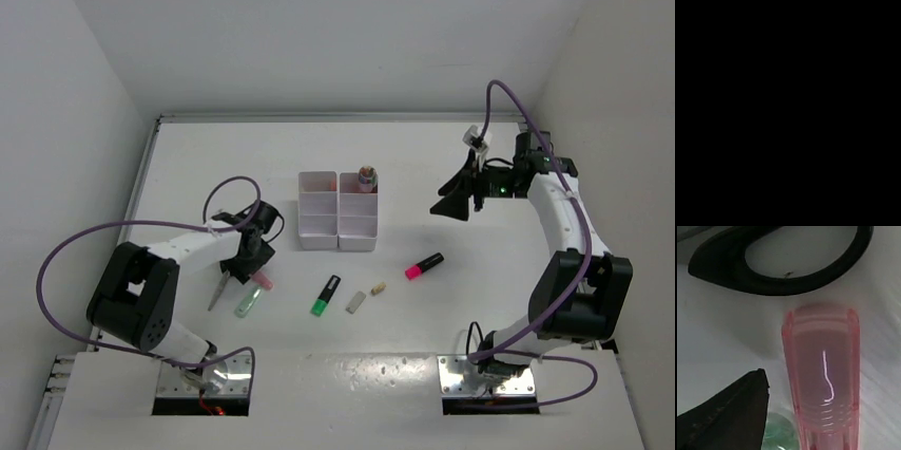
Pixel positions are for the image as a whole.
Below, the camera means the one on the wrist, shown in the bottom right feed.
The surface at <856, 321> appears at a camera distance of 15cm.
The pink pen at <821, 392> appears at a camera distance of 16cm.
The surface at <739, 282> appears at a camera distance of 14cm.
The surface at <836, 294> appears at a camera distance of 15cm.
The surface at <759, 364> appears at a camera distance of 16cm.
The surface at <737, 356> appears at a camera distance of 16cm.
